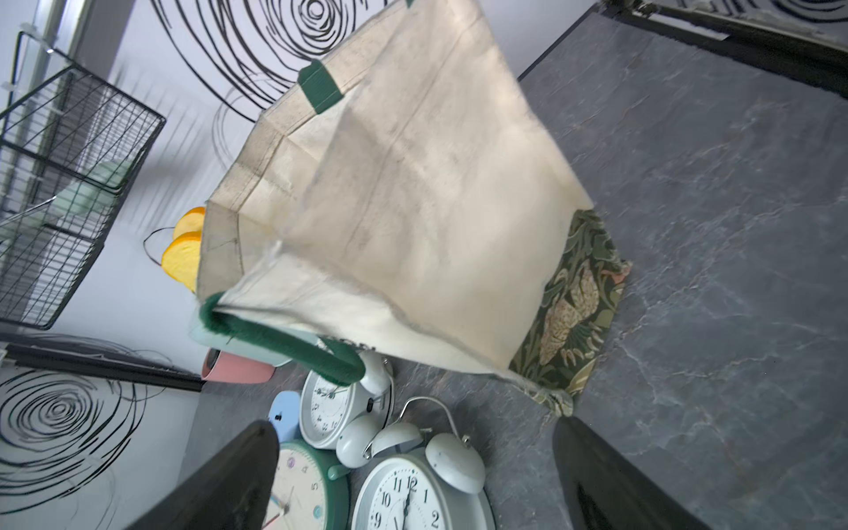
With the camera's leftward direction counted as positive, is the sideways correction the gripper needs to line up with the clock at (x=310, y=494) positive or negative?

positive

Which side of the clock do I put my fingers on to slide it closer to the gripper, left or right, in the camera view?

left

